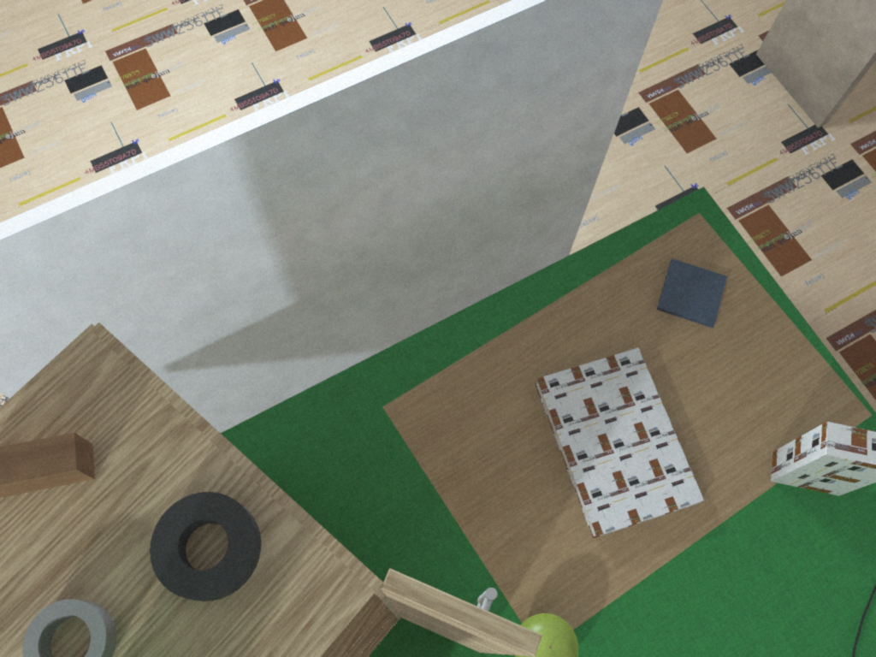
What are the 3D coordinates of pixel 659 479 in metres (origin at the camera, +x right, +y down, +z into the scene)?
(0.300, 0.205, 1.125)

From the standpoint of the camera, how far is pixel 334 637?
1.753 feet

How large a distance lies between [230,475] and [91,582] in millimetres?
110

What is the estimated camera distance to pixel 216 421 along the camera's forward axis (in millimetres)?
1753

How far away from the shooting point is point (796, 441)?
1.09 meters

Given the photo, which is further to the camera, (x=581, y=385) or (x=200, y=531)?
(x=581, y=385)

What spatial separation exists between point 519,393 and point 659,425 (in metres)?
0.20

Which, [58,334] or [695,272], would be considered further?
[695,272]

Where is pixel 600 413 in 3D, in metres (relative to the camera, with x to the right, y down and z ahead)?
(0.227, 0.119, 1.157)

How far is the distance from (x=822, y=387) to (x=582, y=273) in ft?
1.25

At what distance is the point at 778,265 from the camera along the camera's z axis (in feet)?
6.68

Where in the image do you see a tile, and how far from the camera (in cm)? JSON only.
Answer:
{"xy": [692, 292], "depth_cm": 124.2}

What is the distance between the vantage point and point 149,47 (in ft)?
7.36

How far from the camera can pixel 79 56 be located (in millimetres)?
2229

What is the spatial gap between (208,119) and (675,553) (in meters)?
1.63

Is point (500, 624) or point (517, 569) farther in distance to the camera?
point (517, 569)

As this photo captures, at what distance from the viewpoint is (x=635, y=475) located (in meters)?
1.13

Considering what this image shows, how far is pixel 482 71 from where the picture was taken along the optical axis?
1131mm
